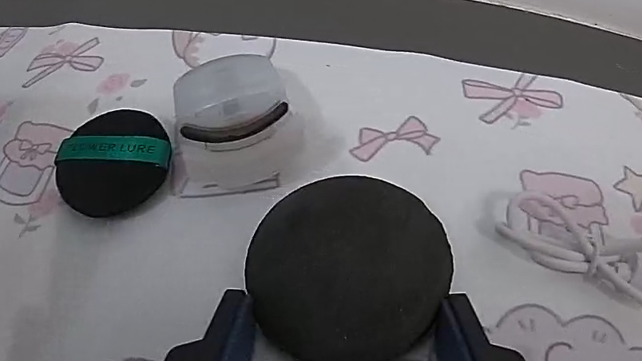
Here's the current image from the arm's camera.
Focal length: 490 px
To fit around the dark round sponge at pixel (349,265), the fingers should spread 2 inches.
